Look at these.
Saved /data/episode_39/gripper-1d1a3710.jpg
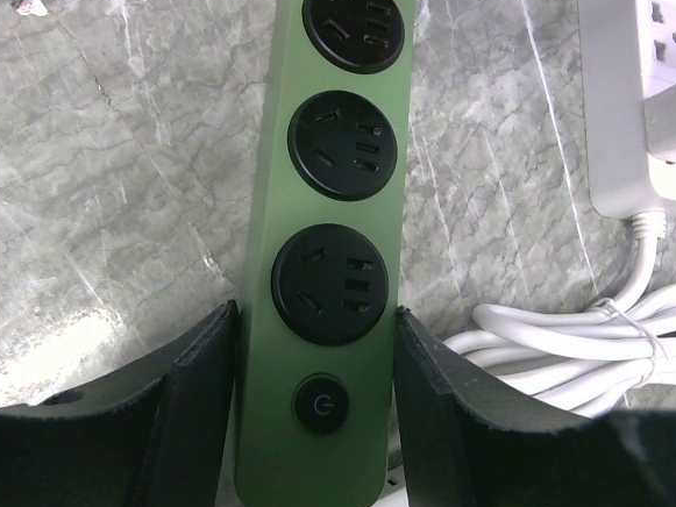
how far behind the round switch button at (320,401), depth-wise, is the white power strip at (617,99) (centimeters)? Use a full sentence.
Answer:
The additional distance from the camera to the white power strip at (617,99), beyond the round switch button at (320,401), is 9.3 cm.
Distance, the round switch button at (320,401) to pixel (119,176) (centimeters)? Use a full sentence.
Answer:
The distance from the round switch button at (320,401) to pixel (119,176) is 9.8 cm.
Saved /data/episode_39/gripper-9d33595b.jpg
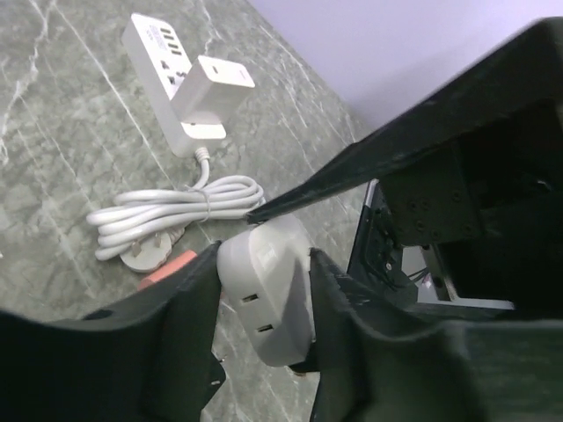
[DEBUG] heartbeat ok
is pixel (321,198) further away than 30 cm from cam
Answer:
Nope.
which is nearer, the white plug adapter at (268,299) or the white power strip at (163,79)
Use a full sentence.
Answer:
In the depth comparison of the white plug adapter at (268,299) and the white power strip at (163,79), the closer one is the white plug adapter.
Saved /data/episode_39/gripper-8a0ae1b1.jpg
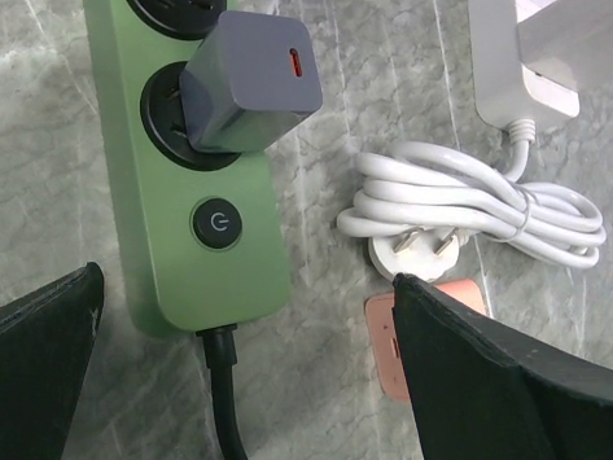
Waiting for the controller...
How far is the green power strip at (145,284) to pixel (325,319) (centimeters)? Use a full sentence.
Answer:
The direct distance between the green power strip at (145,284) and pixel (325,319) works out to 8.3 cm.
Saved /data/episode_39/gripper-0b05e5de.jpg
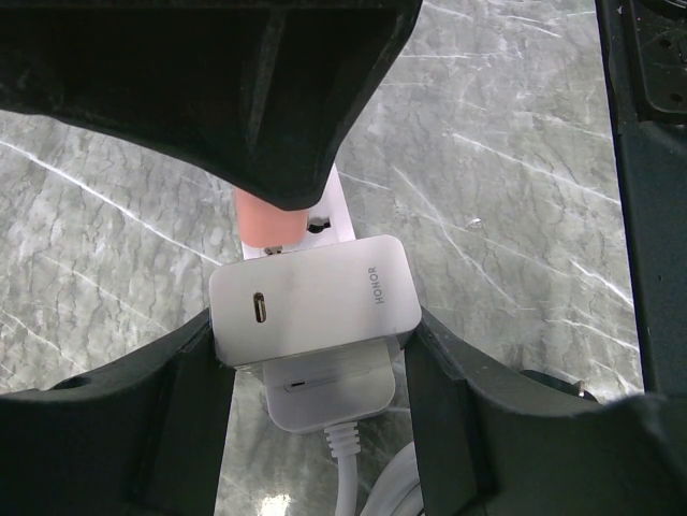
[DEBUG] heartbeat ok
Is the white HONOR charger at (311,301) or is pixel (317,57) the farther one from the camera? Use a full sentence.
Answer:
Comparing how far the white HONOR charger at (311,301) and pixel (317,57) are from the camera, the farther is the white HONOR charger at (311,301).
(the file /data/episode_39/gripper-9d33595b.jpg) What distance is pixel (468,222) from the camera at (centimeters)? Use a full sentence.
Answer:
From where the picture was taken, pixel (468,222) is about 14.1 cm away.
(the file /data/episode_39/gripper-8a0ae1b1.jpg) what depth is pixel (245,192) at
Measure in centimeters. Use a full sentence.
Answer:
From the look of it, pixel (245,192) is 16.2 cm from the camera.
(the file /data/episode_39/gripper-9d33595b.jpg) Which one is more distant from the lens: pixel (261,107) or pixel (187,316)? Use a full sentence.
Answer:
Of the pair pixel (261,107) and pixel (187,316), the one farther out is pixel (261,107).
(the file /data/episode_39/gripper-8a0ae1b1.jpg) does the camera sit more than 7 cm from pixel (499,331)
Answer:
Yep.
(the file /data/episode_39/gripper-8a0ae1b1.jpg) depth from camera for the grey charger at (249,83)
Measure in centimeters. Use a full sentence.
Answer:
From the lens, the grey charger at (249,83) is about 12.8 cm away.
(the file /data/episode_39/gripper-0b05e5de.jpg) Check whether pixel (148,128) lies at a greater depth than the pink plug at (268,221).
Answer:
Nope.
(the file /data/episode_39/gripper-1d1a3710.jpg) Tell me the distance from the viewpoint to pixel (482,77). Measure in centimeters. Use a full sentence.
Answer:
The range from the camera to pixel (482,77) is 21.0 cm.
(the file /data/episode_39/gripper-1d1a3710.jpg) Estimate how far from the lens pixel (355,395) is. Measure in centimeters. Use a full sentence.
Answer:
Measured from the camera, pixel (355,395) is 12.6 cm away.
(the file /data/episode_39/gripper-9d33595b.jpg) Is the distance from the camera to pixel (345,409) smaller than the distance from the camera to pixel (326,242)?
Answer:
Yep.
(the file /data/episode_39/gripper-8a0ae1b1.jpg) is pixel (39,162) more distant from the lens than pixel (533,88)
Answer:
Nope.
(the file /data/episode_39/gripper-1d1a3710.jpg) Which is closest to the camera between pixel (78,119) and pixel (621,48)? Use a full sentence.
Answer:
Between pixel (78,119) and pixel (621,48), the lens is nearest to pixel (78,119).
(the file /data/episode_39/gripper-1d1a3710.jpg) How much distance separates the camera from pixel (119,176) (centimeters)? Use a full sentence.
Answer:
Pixel (119,176) lies at roughly 14.9 cm from the camera.
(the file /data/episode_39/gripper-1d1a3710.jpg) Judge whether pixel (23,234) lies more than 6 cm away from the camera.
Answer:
Yep.
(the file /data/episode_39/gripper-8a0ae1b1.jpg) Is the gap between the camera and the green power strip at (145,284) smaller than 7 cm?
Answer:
Nope.
